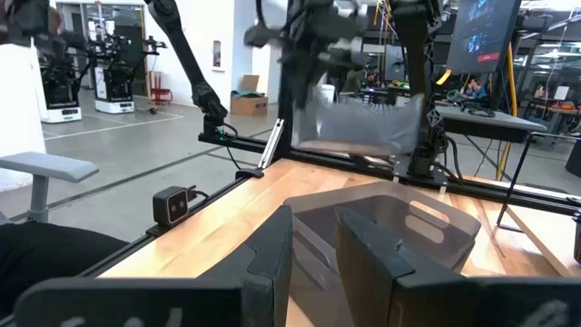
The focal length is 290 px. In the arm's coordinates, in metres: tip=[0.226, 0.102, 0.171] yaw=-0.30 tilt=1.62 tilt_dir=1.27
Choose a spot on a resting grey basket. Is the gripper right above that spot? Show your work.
Resting grey basket: pixel (398, 226)
Where the gripper would land: below the picture
Offset right in the picture ≈ 0.162 m
Offset up in the picture ≈ 0.272 m
Picture right, in the arm's axes = (cos(yaw), sin(yaw)) = (cos(-0.30), sin(-0.30)) = (0.955, -0.296)
Picture up, in the arm's axes = (-sin(yaw), cos(yaw)) = (0.296, 0.955)
Move = offset right × picture right + offset up × picture up = 0.162 × (0.955, -0.296) + 0.272 × (0.296, 0.955) = (0.235, 0.212) m
Goal = tip + move = (0.226, 0.102) + (0.235, 0.212) = (0.461, 0.314) m
Length of the move = √(0.235² + 0.212²) = 0.316 m
Lined up (within 0.02 m)? 0.316 ≥ 0.02, so no
